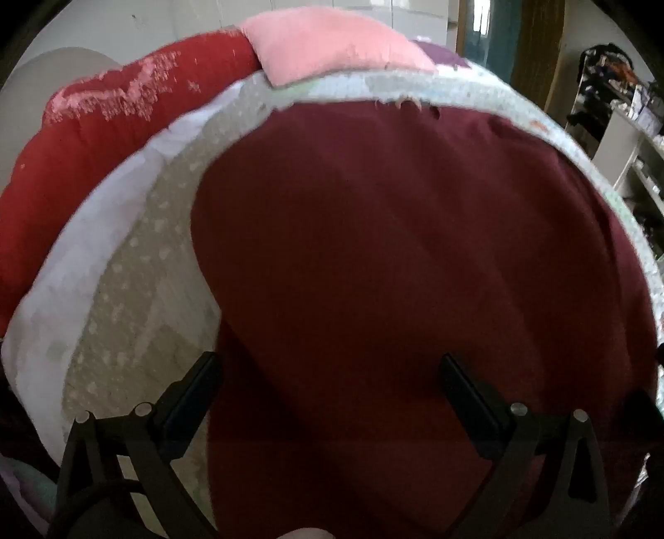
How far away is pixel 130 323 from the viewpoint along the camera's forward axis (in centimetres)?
15.3

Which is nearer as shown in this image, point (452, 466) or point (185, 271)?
point (452, 466)

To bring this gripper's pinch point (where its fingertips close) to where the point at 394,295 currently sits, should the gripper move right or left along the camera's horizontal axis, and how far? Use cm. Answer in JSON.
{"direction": "right", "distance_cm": 3.6}

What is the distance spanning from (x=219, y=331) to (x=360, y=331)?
0.284ft

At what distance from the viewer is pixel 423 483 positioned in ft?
0.298

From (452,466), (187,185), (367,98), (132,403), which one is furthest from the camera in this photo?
(367,98)

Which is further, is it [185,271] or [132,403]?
[185,271]

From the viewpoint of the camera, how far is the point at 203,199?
193mm

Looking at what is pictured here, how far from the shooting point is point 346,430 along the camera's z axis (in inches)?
4.33

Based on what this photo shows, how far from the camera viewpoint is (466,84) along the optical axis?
1.703 feet

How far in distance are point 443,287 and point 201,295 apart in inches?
6.45

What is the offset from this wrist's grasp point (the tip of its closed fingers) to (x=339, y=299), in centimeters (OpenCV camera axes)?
(0.5, -2.4, 1.3)

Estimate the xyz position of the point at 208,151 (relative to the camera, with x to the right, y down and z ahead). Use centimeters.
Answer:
(-16.4, -17.2, 28.2)

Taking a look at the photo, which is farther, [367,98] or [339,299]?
[367,98]

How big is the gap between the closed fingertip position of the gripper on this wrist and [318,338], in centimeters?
0.8

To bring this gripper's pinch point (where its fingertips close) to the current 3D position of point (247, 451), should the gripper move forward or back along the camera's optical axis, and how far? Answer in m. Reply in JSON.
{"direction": "back", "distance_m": 0.022}

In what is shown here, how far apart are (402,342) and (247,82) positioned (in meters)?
0.664

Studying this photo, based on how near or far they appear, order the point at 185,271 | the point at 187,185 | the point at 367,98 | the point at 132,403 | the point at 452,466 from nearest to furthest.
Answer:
the point at 452,466
the point at 132,403
the point at 185,271
the point at 187,185
the point at 367,98

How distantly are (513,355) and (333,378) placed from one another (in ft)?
0.347

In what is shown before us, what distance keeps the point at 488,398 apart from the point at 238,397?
4.83 inches

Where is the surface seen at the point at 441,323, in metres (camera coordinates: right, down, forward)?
(0.061, 0.024, 0.132)

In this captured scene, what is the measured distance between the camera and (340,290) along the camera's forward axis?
0.480ft

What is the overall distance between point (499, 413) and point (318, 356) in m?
0.092

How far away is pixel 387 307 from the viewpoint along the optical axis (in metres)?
0.139

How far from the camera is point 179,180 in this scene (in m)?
0.248

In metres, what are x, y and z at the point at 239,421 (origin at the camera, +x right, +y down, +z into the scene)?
(-0.050, 0.077, 0.118)

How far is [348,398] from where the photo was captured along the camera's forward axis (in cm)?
11.8
